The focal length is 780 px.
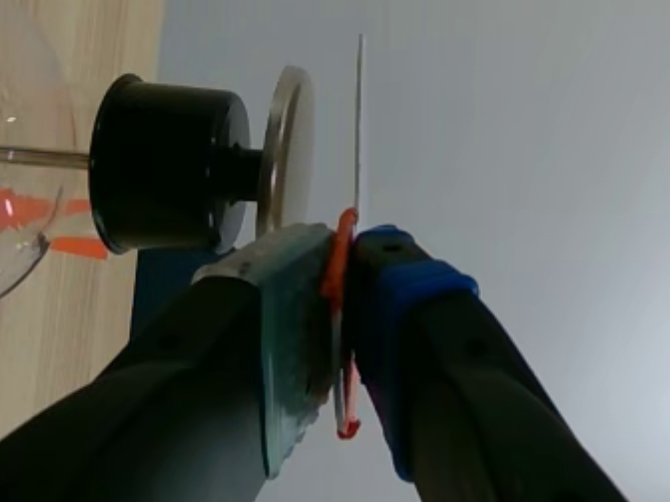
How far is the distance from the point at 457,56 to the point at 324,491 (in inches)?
61.19

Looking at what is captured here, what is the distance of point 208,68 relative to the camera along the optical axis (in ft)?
3.939

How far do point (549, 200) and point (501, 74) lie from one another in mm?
281

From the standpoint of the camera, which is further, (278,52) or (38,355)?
(278,52)

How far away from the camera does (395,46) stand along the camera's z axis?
113.5 centimetres

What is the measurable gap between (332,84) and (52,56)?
32.89 inches

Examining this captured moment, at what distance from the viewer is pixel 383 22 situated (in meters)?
1.108

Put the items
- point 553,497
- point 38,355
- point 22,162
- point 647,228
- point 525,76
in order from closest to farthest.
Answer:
point 553,497 < point 22,162 < point 38,355 < point 525,76 < point 647,228

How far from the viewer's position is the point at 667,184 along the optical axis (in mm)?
1268

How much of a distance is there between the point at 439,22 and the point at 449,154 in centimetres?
25.1

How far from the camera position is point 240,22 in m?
1.134

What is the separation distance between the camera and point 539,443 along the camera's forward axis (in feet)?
0.239

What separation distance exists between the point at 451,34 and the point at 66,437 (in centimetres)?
110.3

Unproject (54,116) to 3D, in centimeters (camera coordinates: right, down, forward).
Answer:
(-5.9, -2.9, 17.1)

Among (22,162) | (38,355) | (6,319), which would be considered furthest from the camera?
(38,355)

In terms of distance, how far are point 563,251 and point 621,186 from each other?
18.9 cm

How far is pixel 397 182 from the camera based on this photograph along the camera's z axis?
1.344 metres

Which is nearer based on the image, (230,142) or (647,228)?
(230,142)

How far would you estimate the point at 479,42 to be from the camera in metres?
1.112

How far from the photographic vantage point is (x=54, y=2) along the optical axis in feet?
1.321

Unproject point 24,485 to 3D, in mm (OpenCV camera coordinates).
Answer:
(-26, 20, 68)

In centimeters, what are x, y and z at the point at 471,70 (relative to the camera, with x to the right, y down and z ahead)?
(20.5, -27.0, 115.1)

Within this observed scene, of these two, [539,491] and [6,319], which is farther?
[6,319]
